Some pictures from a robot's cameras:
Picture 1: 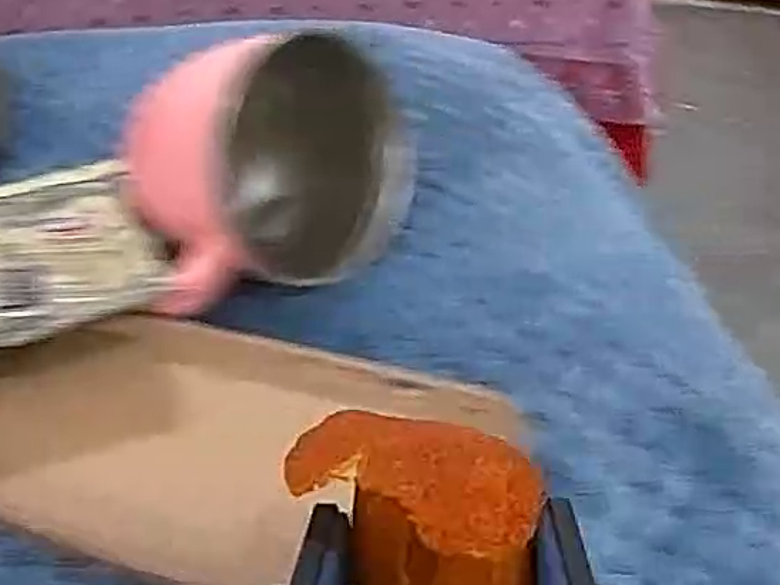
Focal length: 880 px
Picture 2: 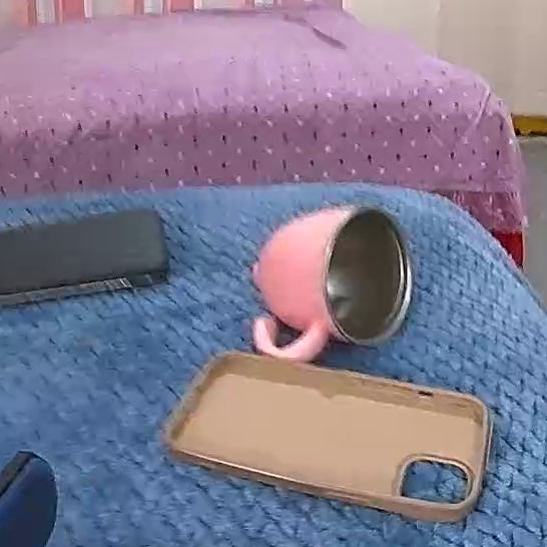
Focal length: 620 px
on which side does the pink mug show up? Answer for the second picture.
right

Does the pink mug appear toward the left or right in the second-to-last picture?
left

